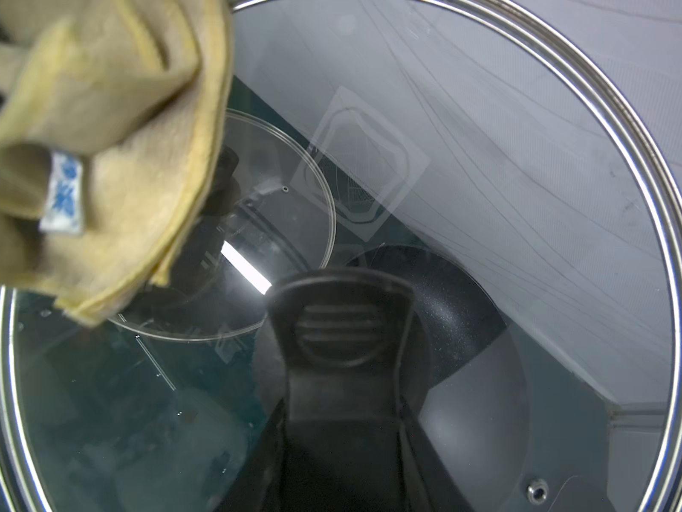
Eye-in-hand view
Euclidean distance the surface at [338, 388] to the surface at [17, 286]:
119 mm
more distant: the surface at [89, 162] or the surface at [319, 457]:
the surface at [89, 162]
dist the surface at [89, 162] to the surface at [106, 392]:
324 mm
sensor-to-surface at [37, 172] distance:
88 mm
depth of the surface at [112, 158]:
97 mm
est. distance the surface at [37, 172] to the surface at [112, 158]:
20 mm
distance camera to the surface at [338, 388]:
74 mm
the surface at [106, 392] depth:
310 mm
